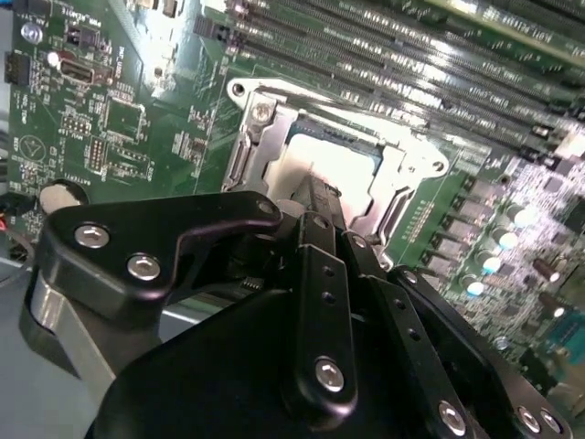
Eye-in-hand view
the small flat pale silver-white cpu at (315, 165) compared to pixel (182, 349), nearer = pixel (182, 349)
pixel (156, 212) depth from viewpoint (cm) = 8.6
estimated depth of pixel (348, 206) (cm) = 16.8
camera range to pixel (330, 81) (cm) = 15.1
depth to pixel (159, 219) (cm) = 8.4
